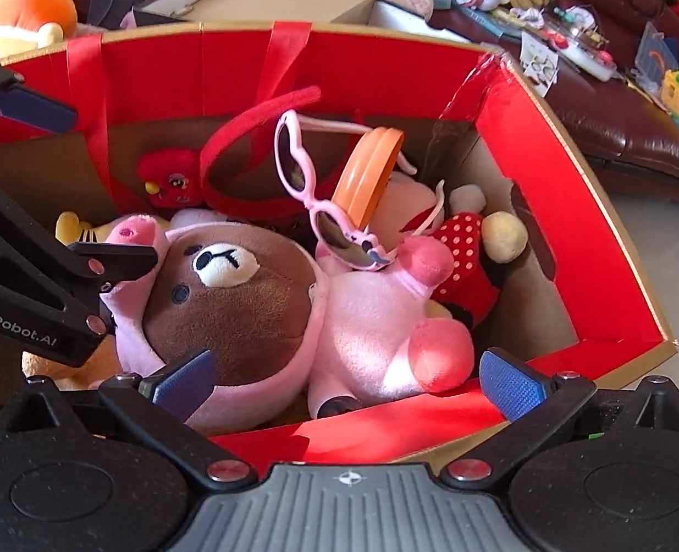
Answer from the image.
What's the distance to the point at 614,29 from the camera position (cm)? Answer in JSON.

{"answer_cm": 128}

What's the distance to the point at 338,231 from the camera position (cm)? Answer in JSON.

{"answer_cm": 27}

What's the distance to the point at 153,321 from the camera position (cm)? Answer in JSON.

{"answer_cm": 20}

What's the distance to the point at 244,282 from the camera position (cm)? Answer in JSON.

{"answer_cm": 21}

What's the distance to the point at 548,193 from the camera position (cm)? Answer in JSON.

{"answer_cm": 27}

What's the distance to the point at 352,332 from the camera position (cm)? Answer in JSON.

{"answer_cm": 23}

